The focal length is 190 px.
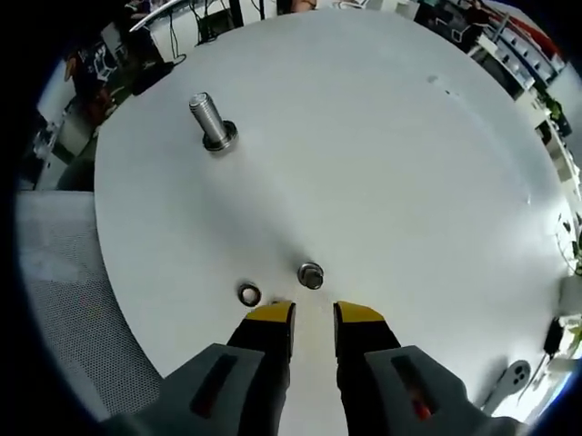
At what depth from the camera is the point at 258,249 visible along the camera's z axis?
0.14 meters

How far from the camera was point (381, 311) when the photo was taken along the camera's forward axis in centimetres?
13.4

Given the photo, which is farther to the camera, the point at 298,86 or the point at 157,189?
the point at 298,86

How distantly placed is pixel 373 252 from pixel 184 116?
26.4cm

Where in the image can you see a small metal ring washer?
(249, 294)

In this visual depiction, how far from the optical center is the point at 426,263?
0.14 metres

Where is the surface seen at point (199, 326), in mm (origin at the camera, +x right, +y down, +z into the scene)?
(-91, 92, 127)

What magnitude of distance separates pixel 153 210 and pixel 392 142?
257 millimetres

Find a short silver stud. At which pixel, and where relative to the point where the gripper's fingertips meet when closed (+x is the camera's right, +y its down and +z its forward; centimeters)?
(310,274), offset (-0.8, -1.5, 0.8)

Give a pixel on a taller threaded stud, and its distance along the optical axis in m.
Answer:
[212, 123], 0.128 m

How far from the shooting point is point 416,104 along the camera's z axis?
0.635 feet

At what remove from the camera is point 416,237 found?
15.0 centimetres

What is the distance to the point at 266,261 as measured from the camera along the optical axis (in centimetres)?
14.3

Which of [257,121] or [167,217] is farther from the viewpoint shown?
[257,121]

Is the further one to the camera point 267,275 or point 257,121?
point 257,121

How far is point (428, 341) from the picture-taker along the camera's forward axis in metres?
0.12

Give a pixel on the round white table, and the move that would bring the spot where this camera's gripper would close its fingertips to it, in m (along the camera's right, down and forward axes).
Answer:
(390, 163), offset (0.070, -0.108, 0.039)

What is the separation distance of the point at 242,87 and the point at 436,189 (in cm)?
25.7

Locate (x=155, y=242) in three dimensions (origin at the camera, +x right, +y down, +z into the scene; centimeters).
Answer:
(-14.5, 2.3, 14.4)

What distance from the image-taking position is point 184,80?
20.9 centimetres

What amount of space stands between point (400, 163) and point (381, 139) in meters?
0.03
